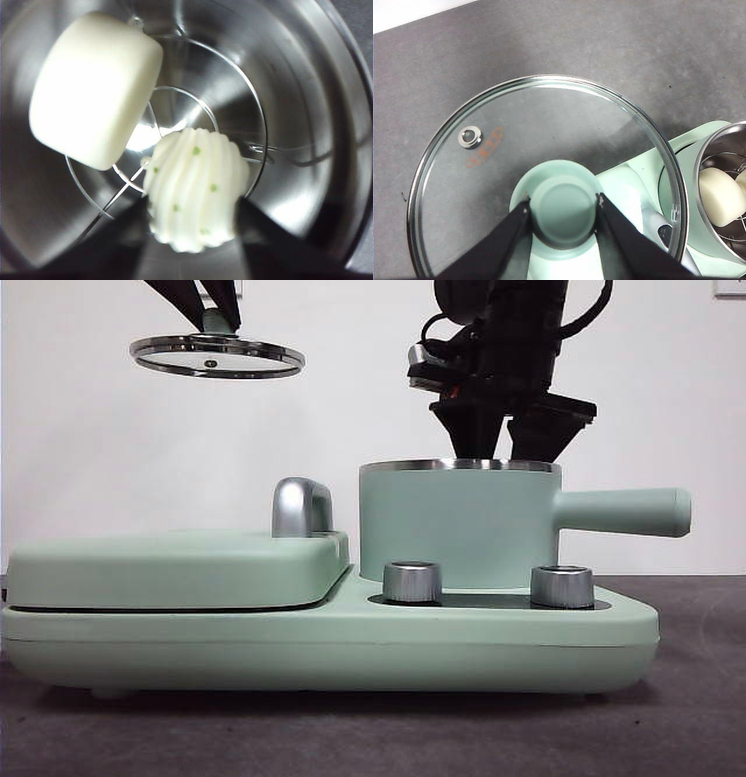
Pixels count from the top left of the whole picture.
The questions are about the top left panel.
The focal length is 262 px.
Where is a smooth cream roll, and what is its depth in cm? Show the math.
Position in the image: (93, 87)
Edge pixels: (63, 154), (123, 23)
Apparent size = sqrt((123 - 63)**2 + (154 - 23)**2) = 144 px
True size ~ 5.4 cm
Distance from the camera = focal length * true size / apparent size = 262 * 5.4 / 144 = 9.8 cm
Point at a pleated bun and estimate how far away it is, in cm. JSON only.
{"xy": [194, 186], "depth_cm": 10.3}
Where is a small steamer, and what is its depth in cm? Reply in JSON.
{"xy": [303, 87], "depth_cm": 13.1}
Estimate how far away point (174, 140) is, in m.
0.115
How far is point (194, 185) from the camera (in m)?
0.103
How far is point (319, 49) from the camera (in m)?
0.118
